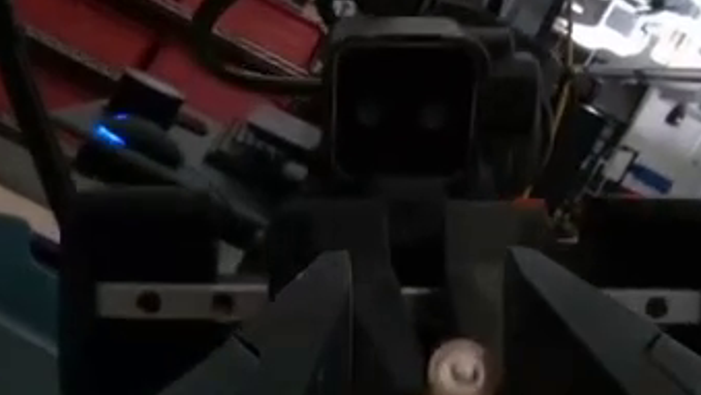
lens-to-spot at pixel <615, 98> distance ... 511.6 cm.
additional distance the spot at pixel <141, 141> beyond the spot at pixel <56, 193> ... 35.5 cm.
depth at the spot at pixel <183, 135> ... 115.7 cm.
